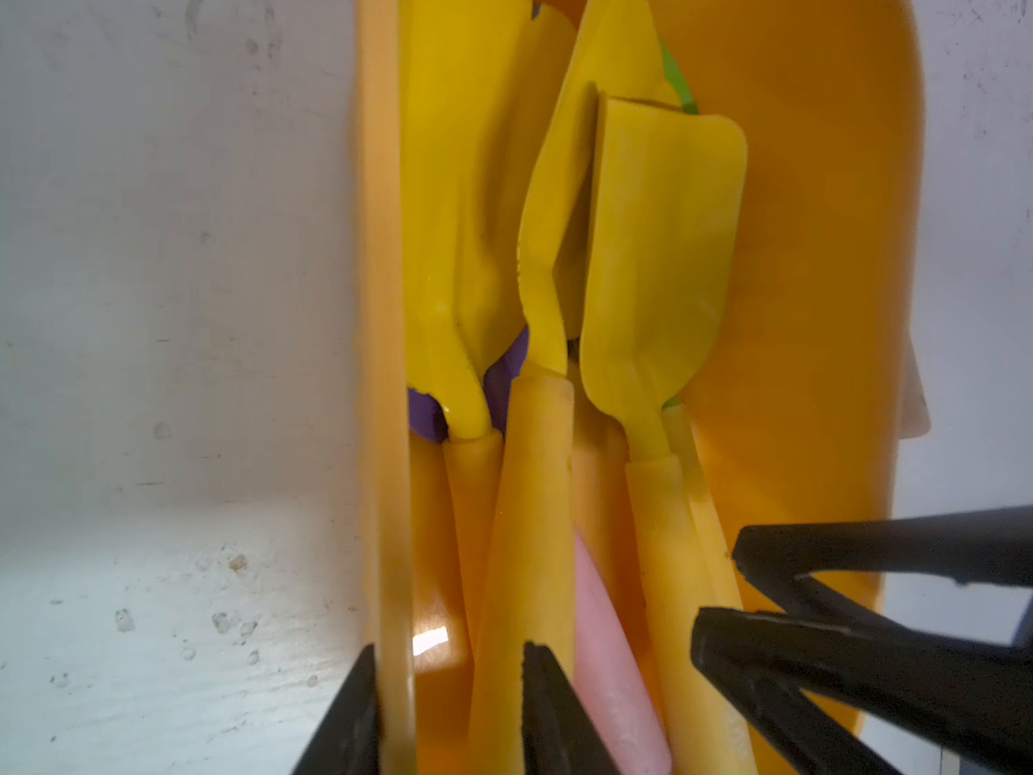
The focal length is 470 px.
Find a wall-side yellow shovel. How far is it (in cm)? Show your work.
Position in the image: (668, 186)
Edges: (660, 108), (673, 752)
Size in pixels = √((673 - 660)² + (752 - 108)²) = 644 px
Physical size ≈ 18.7 cm
Depth = focal length · physical size / size in pixels = 470 · 18.7 / 644 = 13.6 cm
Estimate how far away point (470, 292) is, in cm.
13.5
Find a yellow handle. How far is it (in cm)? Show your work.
Position in the image: (529, 571)
Edges: (484, 595), (573, 604)
Size in pixels = √((573 - 484)² + (604 - 595)²) = 89 px
Physical size ≈ 2.4 cm
Depth = focal length · physical size / size in pixels = 470 · 2.4 / 89 = 12.7 cm
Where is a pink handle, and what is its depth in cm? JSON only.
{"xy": [608, 680], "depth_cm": 14.7}
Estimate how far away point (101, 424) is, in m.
0.111
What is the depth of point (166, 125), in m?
0.111
